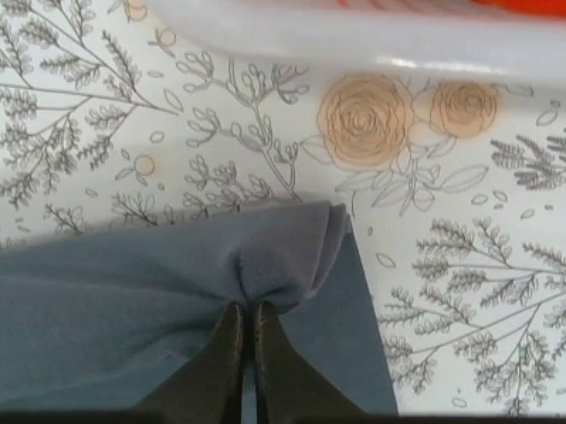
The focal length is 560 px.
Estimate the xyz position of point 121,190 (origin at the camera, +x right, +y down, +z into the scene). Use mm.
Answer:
(-72, -9, 246)

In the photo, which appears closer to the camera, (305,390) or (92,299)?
(305,390)

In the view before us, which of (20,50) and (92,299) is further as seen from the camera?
(20,50)

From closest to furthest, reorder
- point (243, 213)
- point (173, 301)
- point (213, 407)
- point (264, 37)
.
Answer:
point (213, 407)
point (264, 37)
point (173, 301)
point (243, 213)

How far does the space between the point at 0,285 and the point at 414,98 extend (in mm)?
180

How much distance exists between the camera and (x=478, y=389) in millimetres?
255

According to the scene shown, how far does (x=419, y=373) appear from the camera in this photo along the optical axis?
0.25m

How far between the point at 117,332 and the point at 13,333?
0.04 metres

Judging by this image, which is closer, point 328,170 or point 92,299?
point 92,299

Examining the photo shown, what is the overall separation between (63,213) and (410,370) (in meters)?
0.17

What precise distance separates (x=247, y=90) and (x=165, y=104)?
3.6 centimetres

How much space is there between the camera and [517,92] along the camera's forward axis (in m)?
0.23

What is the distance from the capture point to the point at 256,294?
0.492ft

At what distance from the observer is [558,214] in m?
0.24

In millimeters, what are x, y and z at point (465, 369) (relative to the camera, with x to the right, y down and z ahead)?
(83, 72, 253)

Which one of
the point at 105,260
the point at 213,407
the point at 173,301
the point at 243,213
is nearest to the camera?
the point at 213,407

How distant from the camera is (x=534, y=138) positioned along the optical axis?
237 mm

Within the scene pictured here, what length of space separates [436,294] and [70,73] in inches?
7.35

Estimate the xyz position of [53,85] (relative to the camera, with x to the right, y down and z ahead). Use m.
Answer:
(-0.100, -0.055, 0.240)

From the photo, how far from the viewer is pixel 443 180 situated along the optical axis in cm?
24.1

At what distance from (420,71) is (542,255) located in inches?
5.76

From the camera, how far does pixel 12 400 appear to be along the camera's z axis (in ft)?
0.69

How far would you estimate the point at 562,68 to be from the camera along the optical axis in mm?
131
